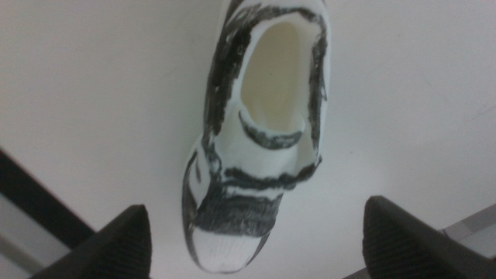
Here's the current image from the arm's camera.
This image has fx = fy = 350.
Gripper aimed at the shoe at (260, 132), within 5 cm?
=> Yes
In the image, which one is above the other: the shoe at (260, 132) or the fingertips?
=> The shoe at (260, 132)
